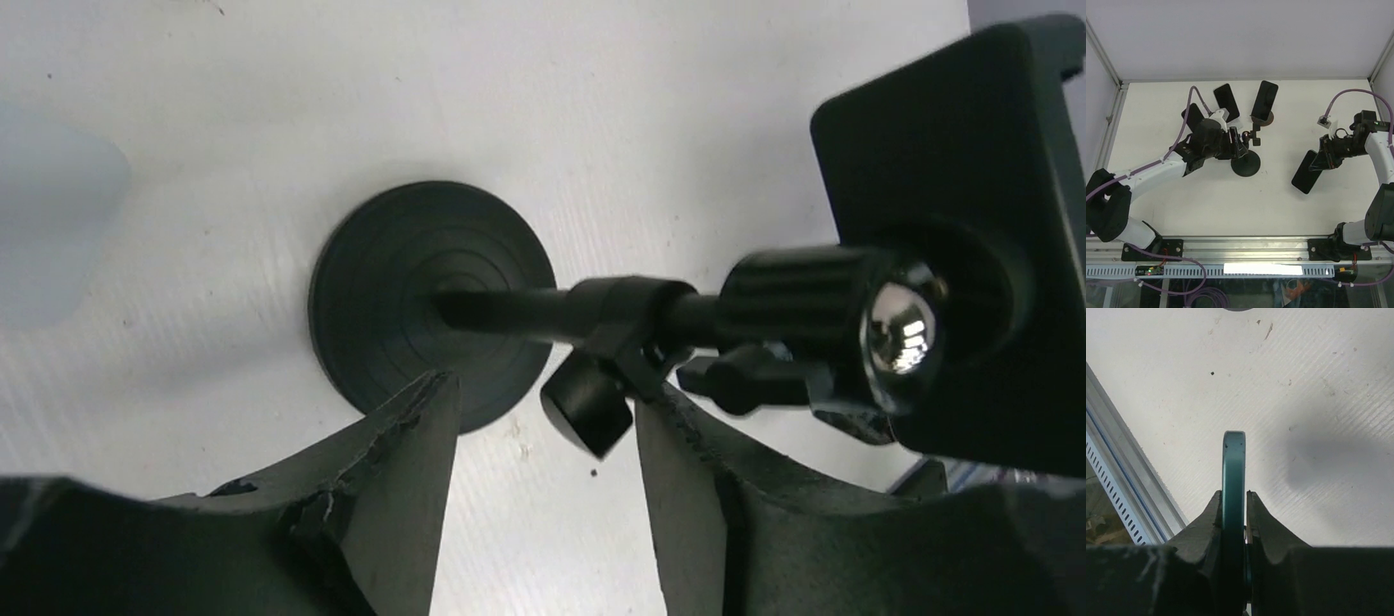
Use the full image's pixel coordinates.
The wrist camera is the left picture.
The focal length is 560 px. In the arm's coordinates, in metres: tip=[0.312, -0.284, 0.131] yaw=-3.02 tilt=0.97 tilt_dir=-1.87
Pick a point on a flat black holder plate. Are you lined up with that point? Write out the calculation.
Flat black holder plate: pixel (960, 244)
Spot straight below the gripper: (544, 382)
Error right in the picture ≈ 0.048 m
Error up in the picture ≈ 0.032 m
Picture right, in the arm's axes = (cos(yaw), sin(yaw)) = (cos(-3.02), sin(-3.02)) = (-0.993, -0.121)
Picture up, in the arm's axes = (-sin(yaw), cos(yaw)) = (0.121, -0.993)
Move = error right × picture right + error up × picture up = 0.048 × (-0.993, -0.121) + 0.032 × (0.121, -0.993) = (-0.044, -0.038) m
Target = tip + move = (0.312, -0.284) + (-0.044, -0.038) = (0.268, -0.322) m
Distance to move = √((-0.044)² + (-0.038)²) = 0.058 m
Lined up (within 0.02 m)? 0.058 ≥ 0.02, so no
